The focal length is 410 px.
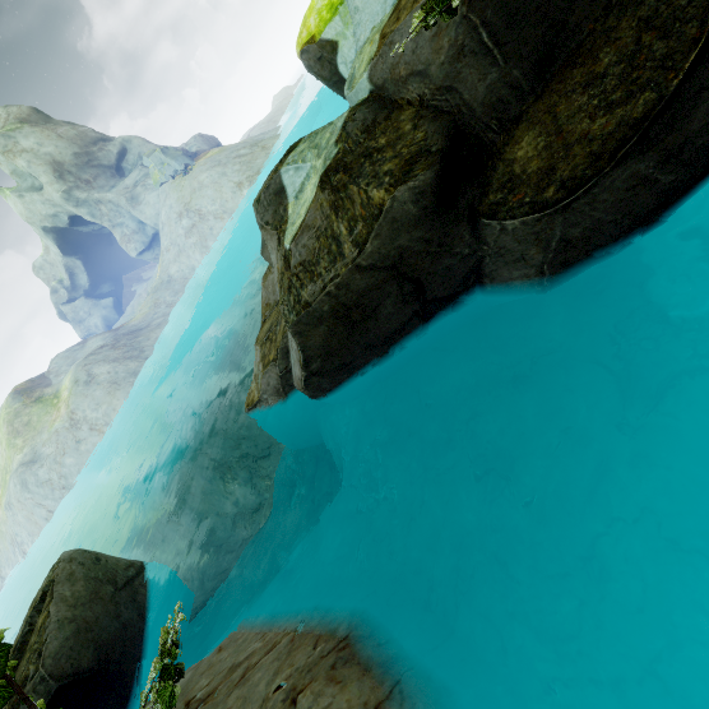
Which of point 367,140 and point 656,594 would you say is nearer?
point 656,594

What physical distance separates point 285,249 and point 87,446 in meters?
34.8

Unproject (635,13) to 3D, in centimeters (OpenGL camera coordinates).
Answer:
(202, 245, -275)

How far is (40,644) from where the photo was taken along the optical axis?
598cm

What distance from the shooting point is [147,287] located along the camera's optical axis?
2545 inches

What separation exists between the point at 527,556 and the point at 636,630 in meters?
0.77

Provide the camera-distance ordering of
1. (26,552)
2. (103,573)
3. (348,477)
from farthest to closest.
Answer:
(26,552) → (103,573) → (348,477)

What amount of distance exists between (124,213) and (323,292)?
205 ft

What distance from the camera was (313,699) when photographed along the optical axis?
301cm

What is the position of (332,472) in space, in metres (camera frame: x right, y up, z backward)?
(-0.42, -2.24, -7.99)

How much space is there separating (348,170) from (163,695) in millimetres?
4959

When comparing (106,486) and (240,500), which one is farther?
(106,486)

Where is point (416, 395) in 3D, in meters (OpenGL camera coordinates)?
(0.76, -0.49, -4.99)

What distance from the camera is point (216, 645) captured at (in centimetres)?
519

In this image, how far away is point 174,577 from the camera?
877 centimetres

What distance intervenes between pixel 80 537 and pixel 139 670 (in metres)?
31.3

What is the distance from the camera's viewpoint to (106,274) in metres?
68.8

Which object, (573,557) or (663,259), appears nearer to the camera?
(573,557)

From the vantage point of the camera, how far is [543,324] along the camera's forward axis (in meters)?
3.93

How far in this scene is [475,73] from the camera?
3.57 metres

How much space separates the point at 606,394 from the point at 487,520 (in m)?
1.40

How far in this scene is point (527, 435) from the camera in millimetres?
3530

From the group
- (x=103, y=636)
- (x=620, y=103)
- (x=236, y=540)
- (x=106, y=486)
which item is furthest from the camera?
(x=106, y=486)
